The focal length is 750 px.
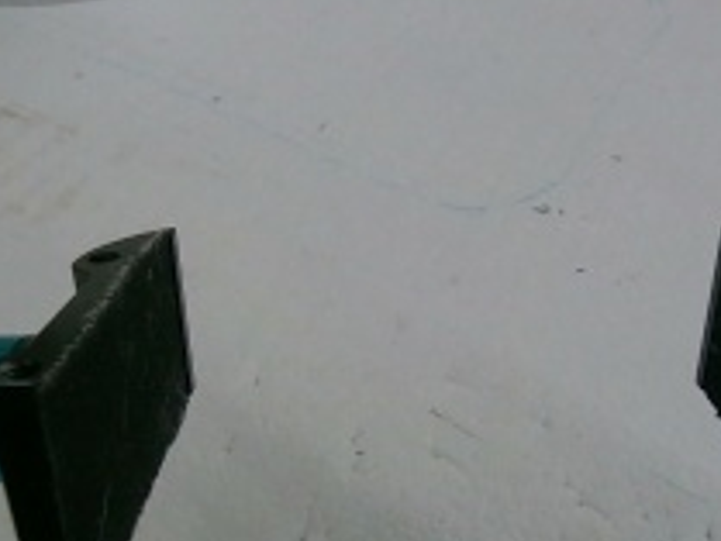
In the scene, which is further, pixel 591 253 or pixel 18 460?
pixel 591 253

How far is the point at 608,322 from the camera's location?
19.4cm

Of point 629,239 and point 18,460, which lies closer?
point 18,460

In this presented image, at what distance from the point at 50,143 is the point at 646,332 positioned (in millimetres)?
185

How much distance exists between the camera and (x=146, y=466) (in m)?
0.092

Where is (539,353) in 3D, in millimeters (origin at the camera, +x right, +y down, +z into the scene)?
(45, 21, 186)

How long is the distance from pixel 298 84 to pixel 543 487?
0.162 m

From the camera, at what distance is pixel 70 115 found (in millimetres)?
247

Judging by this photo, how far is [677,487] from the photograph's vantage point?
0.532 ft

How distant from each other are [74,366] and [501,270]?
14.5 cm

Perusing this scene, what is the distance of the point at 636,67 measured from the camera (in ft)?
0.903

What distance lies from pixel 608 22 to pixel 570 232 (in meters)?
0.123

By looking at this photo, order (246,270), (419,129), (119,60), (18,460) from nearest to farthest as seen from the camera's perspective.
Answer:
(18,460) → (246,270) → (419,129) → (119,60)

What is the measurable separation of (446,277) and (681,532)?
3.36 inches

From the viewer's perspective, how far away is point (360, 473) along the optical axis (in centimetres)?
16.3

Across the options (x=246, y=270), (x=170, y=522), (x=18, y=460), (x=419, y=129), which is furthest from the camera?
(x=419, y=129)

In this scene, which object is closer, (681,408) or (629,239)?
(681,408)

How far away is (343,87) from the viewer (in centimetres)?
26.2

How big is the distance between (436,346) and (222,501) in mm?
64

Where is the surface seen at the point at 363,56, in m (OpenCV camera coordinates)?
(0.002, -0.076, 0.274)

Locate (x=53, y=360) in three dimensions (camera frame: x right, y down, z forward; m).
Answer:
(-0.031, 0.009, 0.076)

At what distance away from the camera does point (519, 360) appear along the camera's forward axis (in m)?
0.185

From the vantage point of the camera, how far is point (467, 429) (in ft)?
0.562
